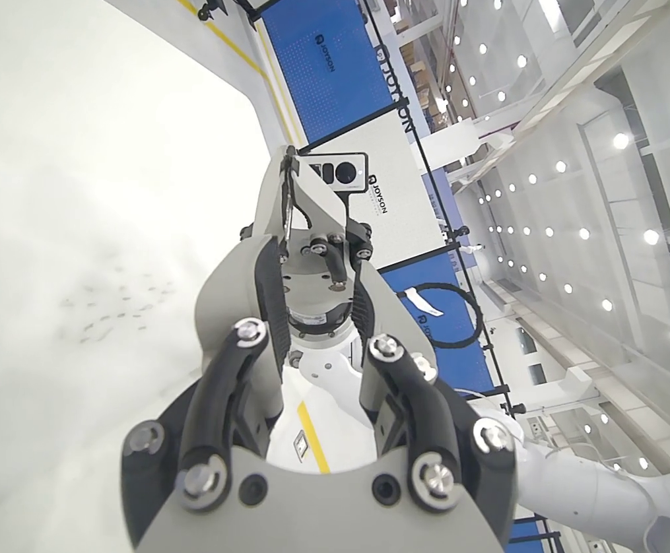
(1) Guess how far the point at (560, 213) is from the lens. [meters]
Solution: 6.030 m
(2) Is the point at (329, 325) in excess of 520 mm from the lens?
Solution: nope
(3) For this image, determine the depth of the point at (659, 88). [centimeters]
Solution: 372.0 cm
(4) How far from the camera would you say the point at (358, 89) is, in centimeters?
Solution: 280.9 cm
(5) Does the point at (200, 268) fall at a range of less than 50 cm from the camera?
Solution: yep
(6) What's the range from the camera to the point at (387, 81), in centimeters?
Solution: 274.0 cm
